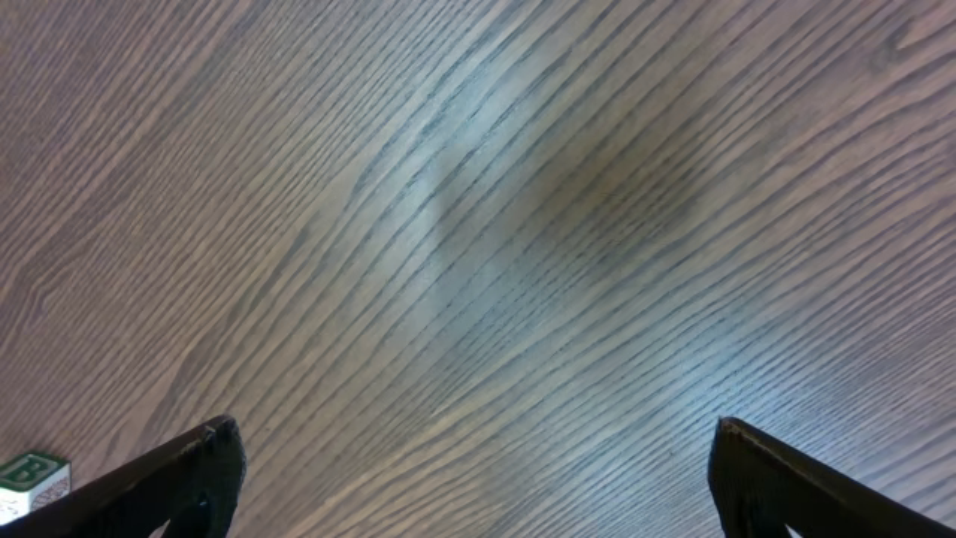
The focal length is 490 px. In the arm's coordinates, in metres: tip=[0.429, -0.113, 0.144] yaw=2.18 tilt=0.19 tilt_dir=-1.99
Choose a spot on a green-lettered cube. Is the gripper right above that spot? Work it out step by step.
Green-lettered cube: pixel (35, 475)
Where the gripper would land: (506, 258)
Error right in the image ≈ -0.290 m
Error up in the image ≈ -0.146 m
Image right, in the arm's axes = (cos(yaw), sin(yaw)) = (cos(2.18), sin(2.18)) = (-0.572, 0.820)
Image up, in the arm's axes = (-sin(yaw), cos(yaw)) = (-0.820, -0.572)
Move = error right × image right + error up × image up = -0.290 × (-0.572, 0.820) + (-0.146) × (-0.820, -0.572) = (0.286, -0.154) m
Goal = tip + move = (0.429, -0.113) + (0.286, -0.154) = (0.715, -0.267) m
Distance to move = √(0.286² + (-0.154)²) = 0.325 m
Lined up (within 0.02 m)? 0.325 ≥ 0.02, so no
